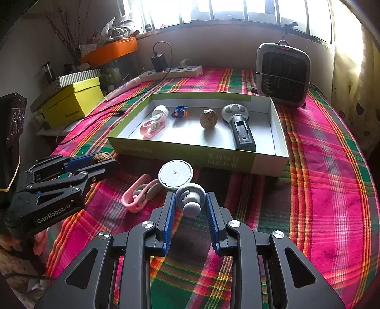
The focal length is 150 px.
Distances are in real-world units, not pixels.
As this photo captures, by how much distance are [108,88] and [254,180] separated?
0.671 metres

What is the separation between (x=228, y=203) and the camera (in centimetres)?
14.3

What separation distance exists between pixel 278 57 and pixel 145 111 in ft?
0.952

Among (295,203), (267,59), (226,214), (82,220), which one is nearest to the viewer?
(226,214)

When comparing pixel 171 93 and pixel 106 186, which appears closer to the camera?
pixel 106 186

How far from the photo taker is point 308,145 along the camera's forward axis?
0.569 feet

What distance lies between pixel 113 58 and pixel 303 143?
673mm

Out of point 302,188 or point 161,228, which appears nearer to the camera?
point 161,228

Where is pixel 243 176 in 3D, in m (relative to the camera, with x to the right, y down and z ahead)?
(0.063, 0.020, 0.159)

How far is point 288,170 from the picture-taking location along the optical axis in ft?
0.503

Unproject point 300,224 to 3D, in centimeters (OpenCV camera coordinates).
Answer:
(11.7, 6.8, 10.8)

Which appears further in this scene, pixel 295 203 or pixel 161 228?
pixel 295 203

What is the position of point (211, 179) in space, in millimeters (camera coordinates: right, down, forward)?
(25, 24, 164)

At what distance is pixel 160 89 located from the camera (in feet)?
1.284

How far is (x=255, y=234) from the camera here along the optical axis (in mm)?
69

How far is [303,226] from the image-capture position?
106mm

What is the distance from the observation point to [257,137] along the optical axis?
7.82 inches

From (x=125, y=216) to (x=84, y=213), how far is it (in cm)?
6.9

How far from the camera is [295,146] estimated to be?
176mm

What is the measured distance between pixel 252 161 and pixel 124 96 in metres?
0.440

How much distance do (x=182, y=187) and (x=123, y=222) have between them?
0.286 ft

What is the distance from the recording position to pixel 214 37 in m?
0.434

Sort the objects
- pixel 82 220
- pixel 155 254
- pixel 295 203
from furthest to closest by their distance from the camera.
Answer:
pixel 82 220, pixel 295 203, pixel 155 254
